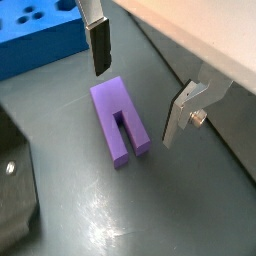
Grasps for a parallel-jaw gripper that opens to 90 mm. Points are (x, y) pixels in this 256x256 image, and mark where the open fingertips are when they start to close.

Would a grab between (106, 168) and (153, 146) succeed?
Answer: No

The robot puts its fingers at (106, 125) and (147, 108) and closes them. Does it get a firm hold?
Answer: No

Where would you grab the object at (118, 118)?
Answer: [[94, 132], [139, 110]]

